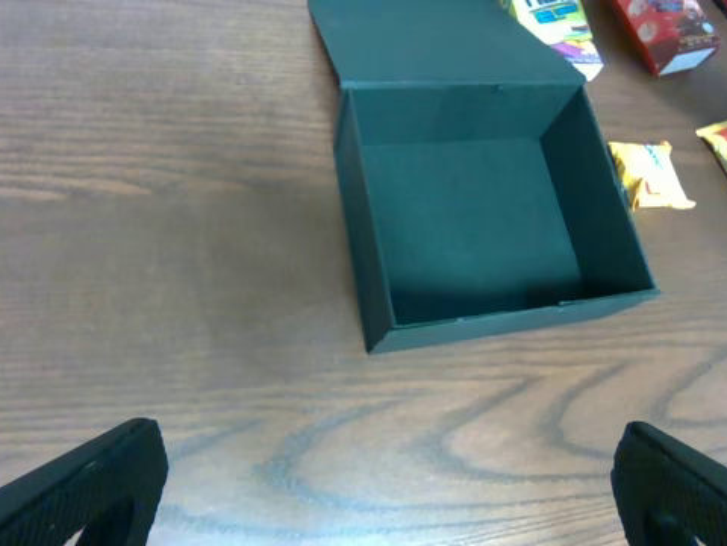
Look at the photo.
Operator: Let me know the depth of the spot at pixel 99,102. Use cm.
Robot: 41
Operator: I'd like the distance from the camera to the spot at pixel 673,446. Use cm.
Robot: 8
Operator: how far is the spot at pixel 368,332 from the spot at pixel 40,87 in real life
Use cm.
Robot: 33
